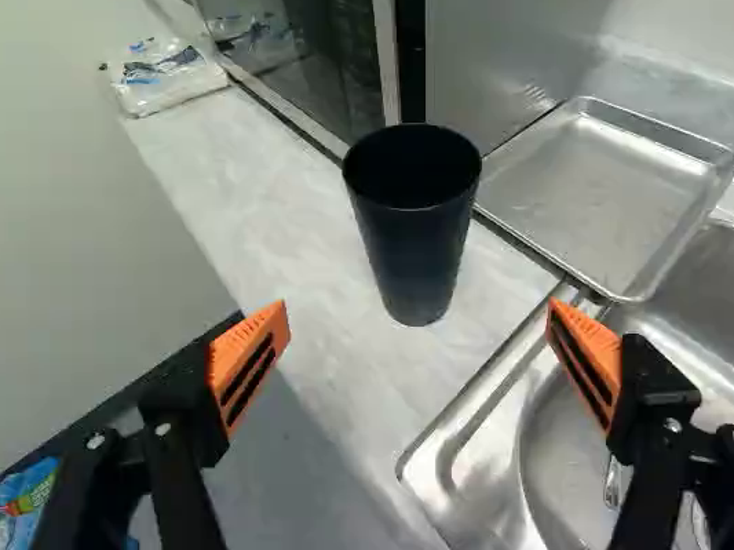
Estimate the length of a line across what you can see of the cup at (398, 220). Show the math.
Actual size ≈ 7.8 cm
Edges: (352, 209), (465, 236)
Size in pixels = √((465 − 352)² + (236 − 209)²) = 116 px
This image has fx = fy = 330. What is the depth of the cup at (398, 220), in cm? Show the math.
Distance = focal length × actual size ÷ size in pixels = 330 × 7.8 ÷ 116 = 22.2 cm
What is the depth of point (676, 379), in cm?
11.1
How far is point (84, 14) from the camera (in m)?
0.543
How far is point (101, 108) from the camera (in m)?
0.633
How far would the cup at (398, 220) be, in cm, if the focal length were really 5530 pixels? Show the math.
Distance = focal length × actual size ÷ size in pixels = 5530 × 7.8 ÷ 116 = 371.8 cm
